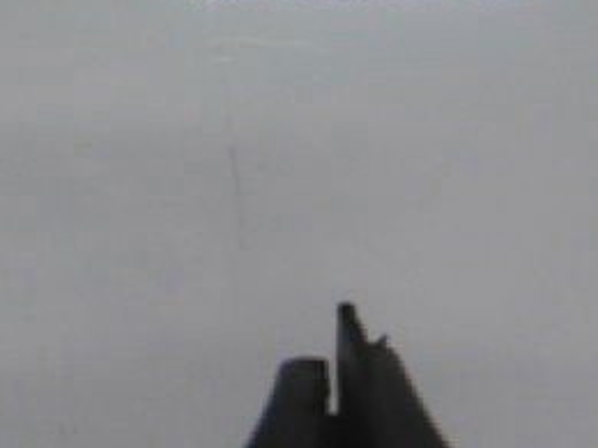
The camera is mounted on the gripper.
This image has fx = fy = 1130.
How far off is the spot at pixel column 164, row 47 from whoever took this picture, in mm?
304
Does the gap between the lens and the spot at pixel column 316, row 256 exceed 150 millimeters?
Yes.
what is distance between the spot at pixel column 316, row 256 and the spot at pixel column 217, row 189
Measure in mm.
33
